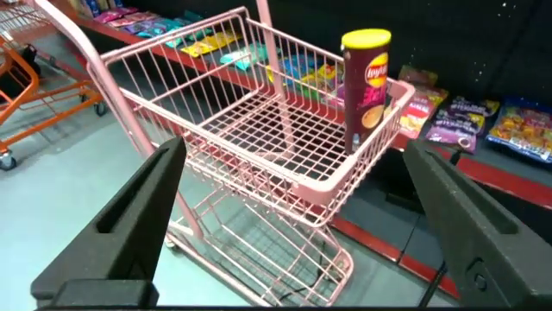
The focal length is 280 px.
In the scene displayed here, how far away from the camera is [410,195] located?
104.0cm

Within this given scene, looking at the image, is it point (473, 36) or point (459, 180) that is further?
point (473, 36)

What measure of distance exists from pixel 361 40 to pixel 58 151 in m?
1.726

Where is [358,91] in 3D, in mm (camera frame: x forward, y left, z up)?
(448, -127, 113)

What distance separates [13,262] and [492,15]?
70.80 inches

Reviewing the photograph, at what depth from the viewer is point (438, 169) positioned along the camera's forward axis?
4.12 inches

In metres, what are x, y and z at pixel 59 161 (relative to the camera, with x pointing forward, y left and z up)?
(1.459, 1.155, 0.007)

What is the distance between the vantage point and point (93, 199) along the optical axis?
1276mm

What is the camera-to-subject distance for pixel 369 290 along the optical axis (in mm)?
953

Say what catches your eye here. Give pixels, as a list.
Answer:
- pink cart (259,164)

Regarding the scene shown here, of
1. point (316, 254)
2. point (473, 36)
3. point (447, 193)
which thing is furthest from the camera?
point (316, 254)

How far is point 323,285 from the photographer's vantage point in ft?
3.078

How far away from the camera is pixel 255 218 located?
1.126 meters

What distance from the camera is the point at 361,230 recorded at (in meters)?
0.999

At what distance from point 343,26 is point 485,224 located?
3.324 ft

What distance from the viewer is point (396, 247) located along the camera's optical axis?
0.950 metres

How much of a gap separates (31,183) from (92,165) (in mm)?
288

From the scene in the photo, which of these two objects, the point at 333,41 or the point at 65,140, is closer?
the point at 333,41
